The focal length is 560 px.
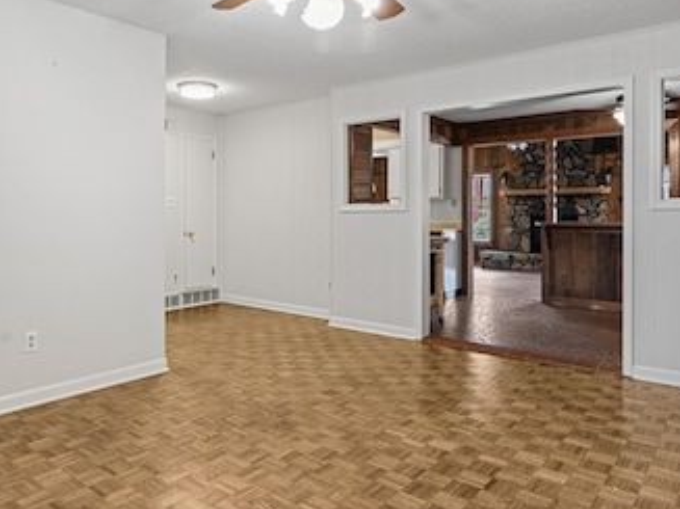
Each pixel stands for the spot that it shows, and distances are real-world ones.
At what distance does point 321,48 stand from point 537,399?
3.00 m

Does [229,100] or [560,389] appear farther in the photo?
[229,100]

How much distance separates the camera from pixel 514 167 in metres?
12.3

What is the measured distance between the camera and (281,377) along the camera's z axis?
13.5 feet

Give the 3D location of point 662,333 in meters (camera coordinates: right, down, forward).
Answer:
(2.25, 0.53, 4.32)

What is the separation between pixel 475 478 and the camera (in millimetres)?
2671

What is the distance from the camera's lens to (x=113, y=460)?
2.69 metres

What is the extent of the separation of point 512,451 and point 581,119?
5977 millimetres

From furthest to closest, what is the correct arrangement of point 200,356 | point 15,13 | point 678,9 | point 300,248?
1. point 300,248
2. point 200,356
3. point 678,9
4. point 15,13

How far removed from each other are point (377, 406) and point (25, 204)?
98.9 inches

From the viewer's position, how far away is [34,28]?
10.5 feet

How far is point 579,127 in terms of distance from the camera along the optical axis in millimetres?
7767

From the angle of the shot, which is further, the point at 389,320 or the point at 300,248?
the point at 300,248

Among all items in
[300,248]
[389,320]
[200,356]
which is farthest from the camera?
[300,248]

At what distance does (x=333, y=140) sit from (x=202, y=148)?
6.88 ft

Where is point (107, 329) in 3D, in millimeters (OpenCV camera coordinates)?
(-1637, 511, 3790)

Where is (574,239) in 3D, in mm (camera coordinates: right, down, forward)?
(2908, -226, 7458)

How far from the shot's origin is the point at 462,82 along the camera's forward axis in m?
5.10

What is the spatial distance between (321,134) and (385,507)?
4695 mm

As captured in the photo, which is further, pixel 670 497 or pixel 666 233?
pixel 666 233

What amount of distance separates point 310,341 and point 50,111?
3021mm

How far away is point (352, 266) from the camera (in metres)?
5.84

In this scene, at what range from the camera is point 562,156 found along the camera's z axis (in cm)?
1147
